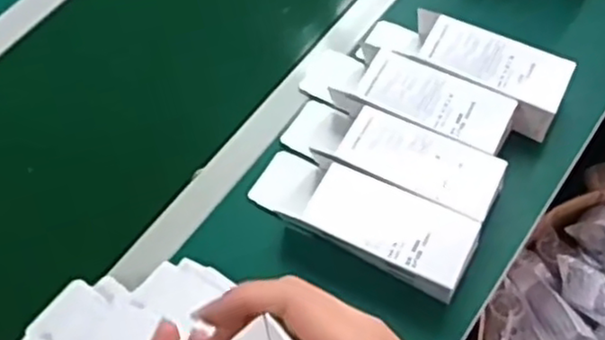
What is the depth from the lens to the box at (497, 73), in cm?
81.3
